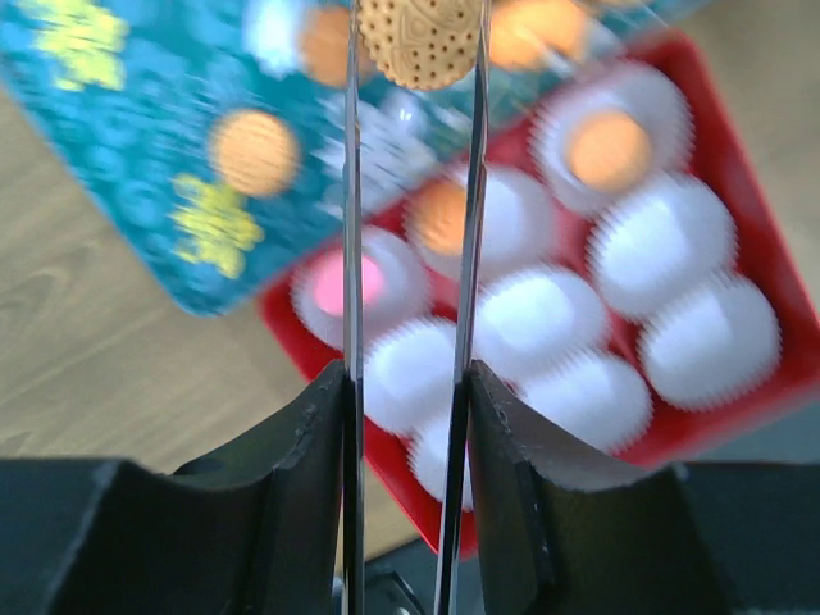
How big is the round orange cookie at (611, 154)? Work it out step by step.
Physical size ≈ 4.6 cm
Edge pixels: (580, 123), (637, 181)
Size in pixels = √((637 − 580)² + (181 − 123)²) = 81 px
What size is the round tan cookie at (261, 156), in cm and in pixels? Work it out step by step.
Physical size ≈ 5.1 cm
Edge pixels: (214, 133), (295, 173)
Size in pixels = √((295 − 214)² + (173 − 133)²) = 90 px
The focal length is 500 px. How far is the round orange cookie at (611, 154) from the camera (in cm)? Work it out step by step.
Distance from the camera = focal length × physical size ÷ size in pixels = 500 × 4.6 ÷ 81 = 28.4 cm
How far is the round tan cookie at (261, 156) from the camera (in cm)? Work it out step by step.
Distance from the camera = focal length × physical size ÷ size in pixels = 500 × 5.1 ÷ 90 = 28.3 cm
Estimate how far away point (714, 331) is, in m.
0.311
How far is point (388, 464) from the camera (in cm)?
31.2
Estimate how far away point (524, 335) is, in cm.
31.2
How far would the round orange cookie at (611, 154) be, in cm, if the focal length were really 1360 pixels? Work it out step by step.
Distance from the camera = focal length × physical size ÷ size in pixels = 1360 × 4.6 ÷ 81 = 77.2 cm
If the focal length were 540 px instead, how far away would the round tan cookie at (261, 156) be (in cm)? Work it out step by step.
Distance from the camera = focal length × physical size ÷ size in pixels = 540 × 5.1 ÷ 90 = 30.6 cm
